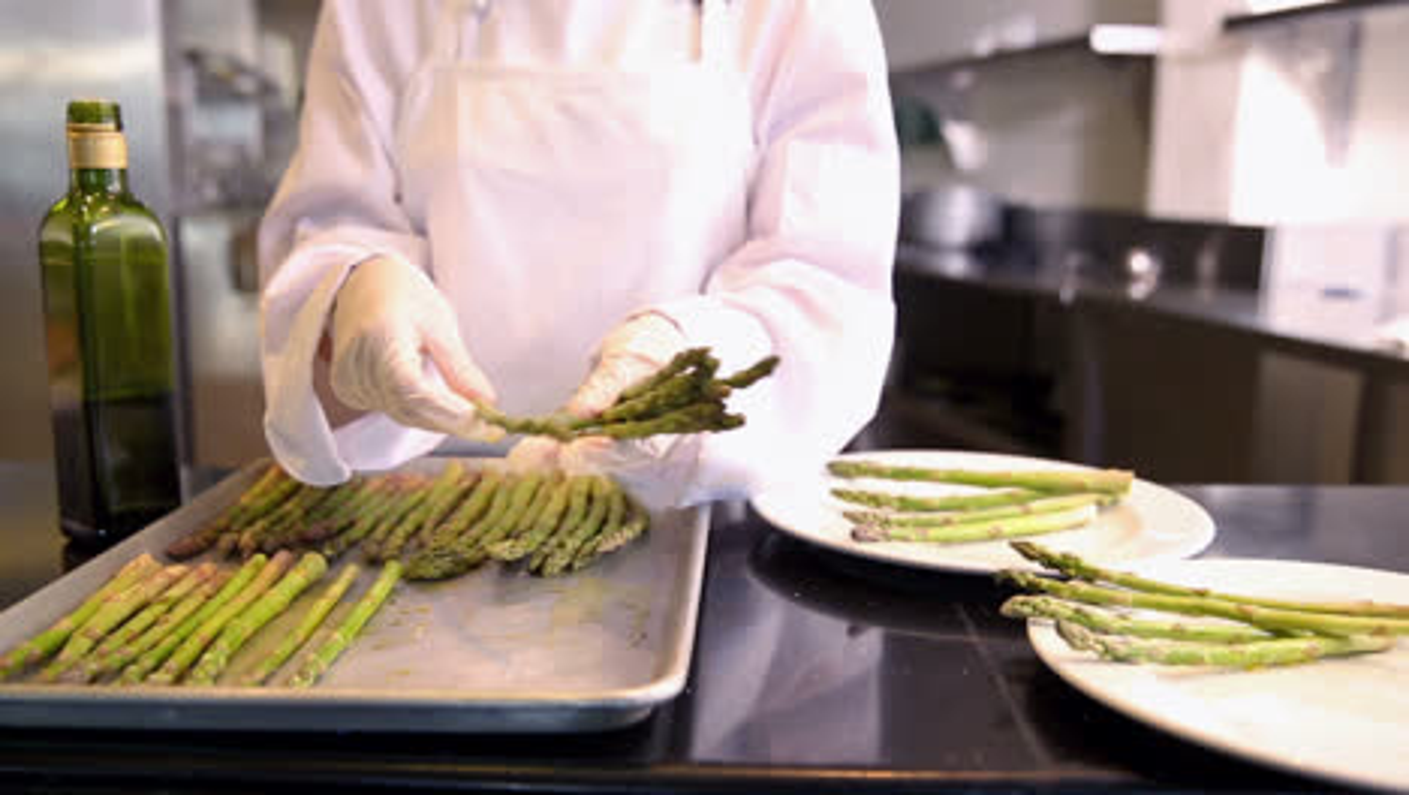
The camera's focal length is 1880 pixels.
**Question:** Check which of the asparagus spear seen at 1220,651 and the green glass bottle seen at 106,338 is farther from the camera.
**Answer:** The green glass bottle.

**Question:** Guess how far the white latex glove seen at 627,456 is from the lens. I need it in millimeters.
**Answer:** Around 1202 mm.

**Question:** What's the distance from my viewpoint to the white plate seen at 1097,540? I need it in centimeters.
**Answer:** Around 119.9 cm.

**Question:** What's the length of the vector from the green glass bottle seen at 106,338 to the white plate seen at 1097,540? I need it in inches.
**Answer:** Around 26.0 in.

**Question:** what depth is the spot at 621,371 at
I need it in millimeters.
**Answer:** Around 1175 mm.

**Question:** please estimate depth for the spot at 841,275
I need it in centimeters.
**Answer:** Around 140.1 cm.

